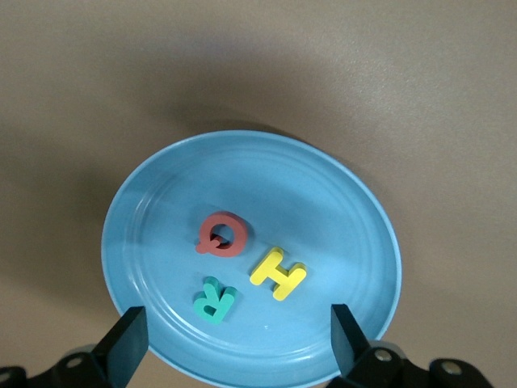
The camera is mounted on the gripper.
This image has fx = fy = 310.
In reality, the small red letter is 0.032 m wide.
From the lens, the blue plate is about 0.203 m away.
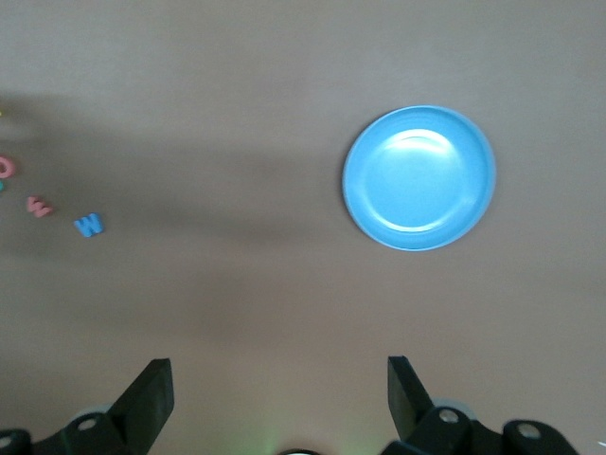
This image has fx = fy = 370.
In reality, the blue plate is 0.199 m wide.
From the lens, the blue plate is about 0.506 m away.
